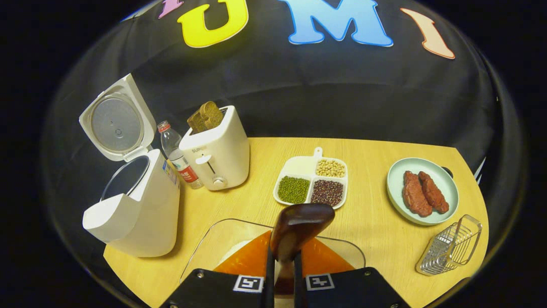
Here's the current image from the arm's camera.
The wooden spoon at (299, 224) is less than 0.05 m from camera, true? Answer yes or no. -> No
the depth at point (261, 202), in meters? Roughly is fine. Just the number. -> 0.34
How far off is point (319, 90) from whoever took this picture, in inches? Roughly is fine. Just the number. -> 19
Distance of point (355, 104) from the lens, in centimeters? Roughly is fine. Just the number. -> 47
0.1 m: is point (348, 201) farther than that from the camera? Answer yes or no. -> Yes
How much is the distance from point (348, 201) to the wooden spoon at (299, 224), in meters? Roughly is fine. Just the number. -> 0.27
